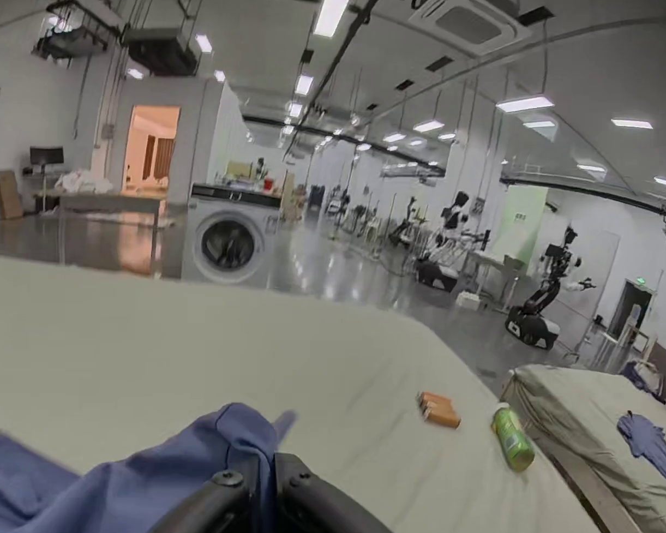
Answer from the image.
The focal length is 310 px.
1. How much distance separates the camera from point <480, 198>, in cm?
Roughly 657.2 centimetres from the viewpoint.
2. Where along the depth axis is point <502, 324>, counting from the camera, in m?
I'd say 3.847 metres.
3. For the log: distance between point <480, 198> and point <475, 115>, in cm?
Around 187.3 centimetres.
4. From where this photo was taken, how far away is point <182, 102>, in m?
Roughly 5.591 metres.
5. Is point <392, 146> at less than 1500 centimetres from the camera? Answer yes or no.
yes
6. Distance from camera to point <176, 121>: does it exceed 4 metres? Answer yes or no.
yes
